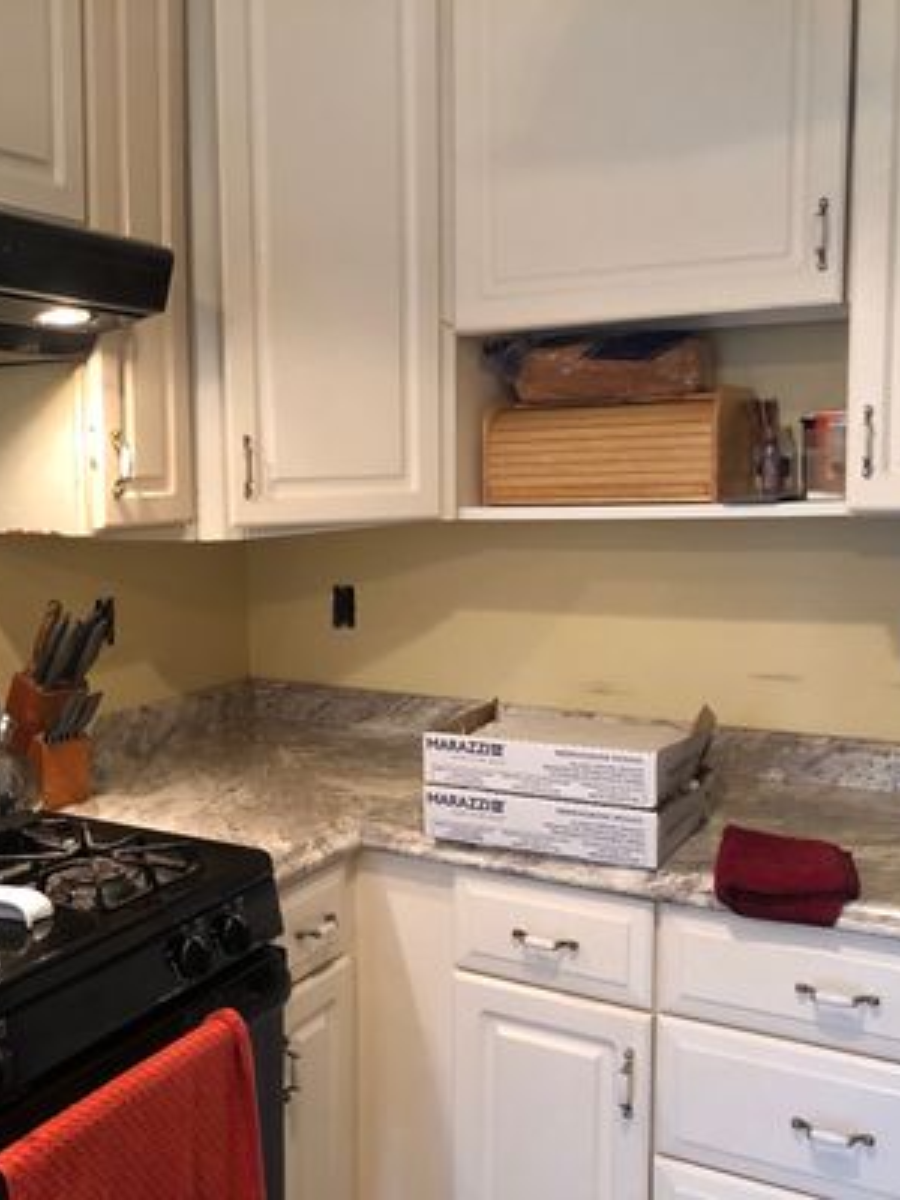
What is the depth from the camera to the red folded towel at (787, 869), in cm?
157.0
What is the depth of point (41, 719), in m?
1.978
